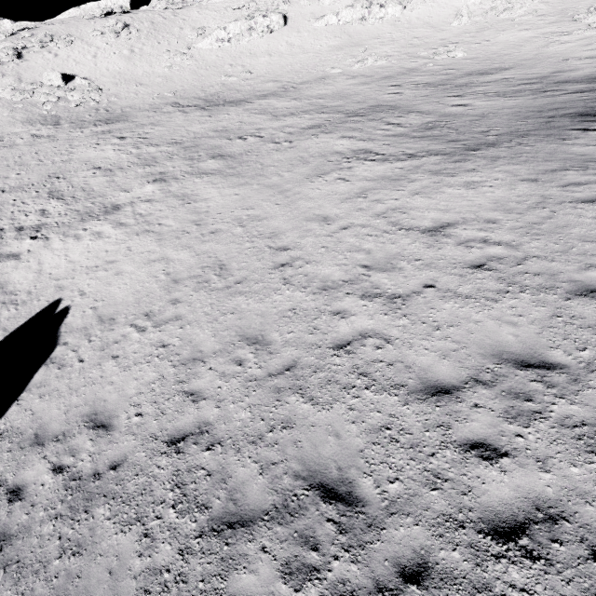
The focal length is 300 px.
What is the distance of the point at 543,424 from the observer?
475 centimetres

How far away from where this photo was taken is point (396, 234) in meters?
9.75

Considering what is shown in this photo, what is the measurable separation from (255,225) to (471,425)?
10345 mm

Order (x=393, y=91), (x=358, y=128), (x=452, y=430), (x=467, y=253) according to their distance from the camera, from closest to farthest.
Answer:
(x=452, y=430)
(x=467, y=253)
(x=358, y=128)
(x=393, y=91)

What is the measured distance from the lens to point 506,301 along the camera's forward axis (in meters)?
6.71

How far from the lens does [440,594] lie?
3.68 metres

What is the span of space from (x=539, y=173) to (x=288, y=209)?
9.12 metres

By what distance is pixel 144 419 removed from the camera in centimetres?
710

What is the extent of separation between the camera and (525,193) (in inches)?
378

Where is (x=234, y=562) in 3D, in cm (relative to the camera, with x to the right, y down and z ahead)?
(-97, 402, 454)

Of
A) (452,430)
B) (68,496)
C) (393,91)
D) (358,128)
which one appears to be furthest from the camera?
(393,91)

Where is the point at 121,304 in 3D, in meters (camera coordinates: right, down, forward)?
(-6.42, 0.22, 10.84)

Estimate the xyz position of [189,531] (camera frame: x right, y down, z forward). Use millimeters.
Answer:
(-1832, 3939, 5031)

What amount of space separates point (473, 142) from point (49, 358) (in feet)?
61.6

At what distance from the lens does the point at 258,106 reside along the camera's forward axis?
1061 inches

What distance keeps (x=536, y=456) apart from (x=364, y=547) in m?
2.88

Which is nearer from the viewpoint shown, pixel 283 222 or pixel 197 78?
pixel 283 222

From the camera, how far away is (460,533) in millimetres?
4066

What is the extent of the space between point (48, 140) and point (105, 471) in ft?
102

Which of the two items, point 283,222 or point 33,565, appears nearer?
point 33,565

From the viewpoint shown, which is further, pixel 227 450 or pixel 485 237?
pixel 485 237

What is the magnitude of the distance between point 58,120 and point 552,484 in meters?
42.7

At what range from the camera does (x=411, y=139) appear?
1546 cm
